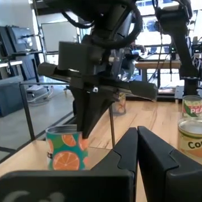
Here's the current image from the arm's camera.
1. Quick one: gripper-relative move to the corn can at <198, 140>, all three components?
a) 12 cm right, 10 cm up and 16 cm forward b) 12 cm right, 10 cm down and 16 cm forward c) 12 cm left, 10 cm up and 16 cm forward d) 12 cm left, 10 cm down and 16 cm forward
b)
